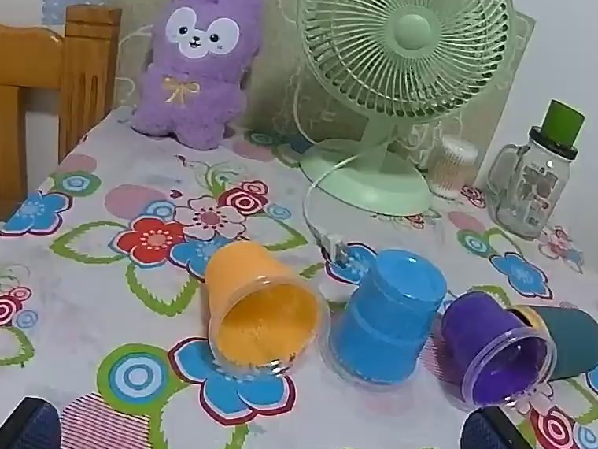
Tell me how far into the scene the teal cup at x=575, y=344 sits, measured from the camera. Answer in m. It's roughly 0.337 meters from the lens.
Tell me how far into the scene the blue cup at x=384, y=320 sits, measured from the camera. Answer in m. It's roughly 0.297 meters from the lens.
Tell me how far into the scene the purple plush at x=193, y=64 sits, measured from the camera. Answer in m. It's roughly 0.528 meters from the lens.
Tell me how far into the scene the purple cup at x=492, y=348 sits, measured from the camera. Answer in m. It's roughly 0.291 meters from the lens.
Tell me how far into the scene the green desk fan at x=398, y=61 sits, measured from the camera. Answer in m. It's roughly 0.409 meters from the lens.
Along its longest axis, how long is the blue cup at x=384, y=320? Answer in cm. Around 9.2 centimeters long.
